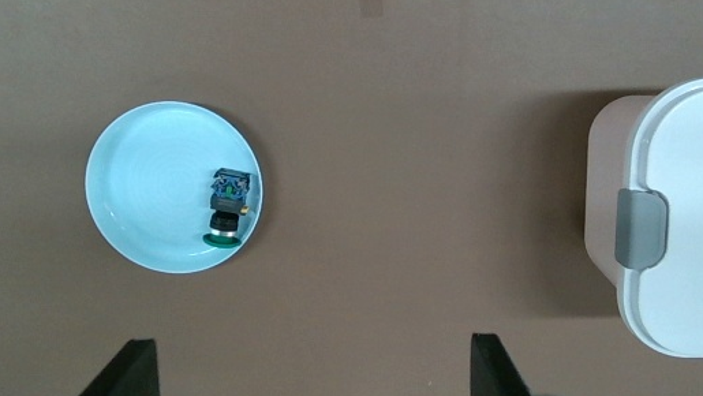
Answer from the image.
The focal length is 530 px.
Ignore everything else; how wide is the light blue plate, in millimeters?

184 mm

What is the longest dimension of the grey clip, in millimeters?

66 mm

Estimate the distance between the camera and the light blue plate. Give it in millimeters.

567 mm

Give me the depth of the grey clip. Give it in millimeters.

420 mm

